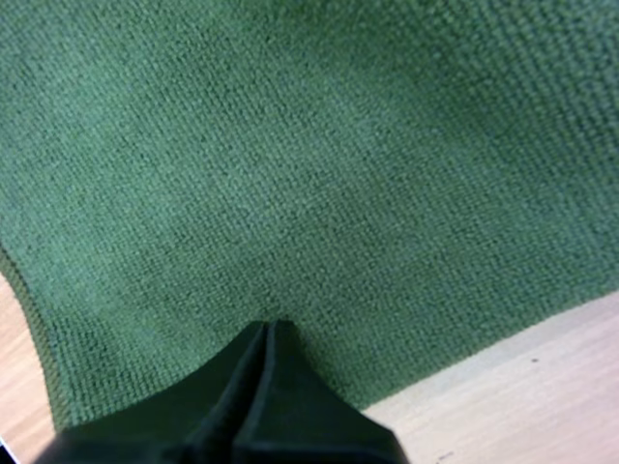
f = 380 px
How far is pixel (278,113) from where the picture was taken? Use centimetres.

10.9 cm

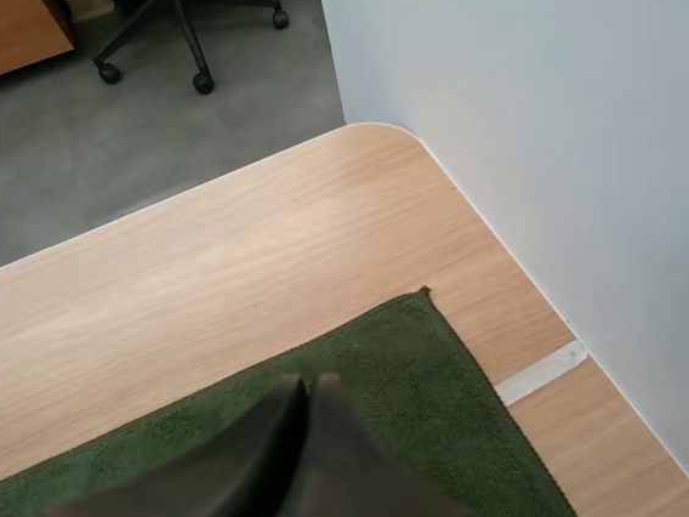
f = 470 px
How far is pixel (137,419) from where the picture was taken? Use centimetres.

25.1 cm

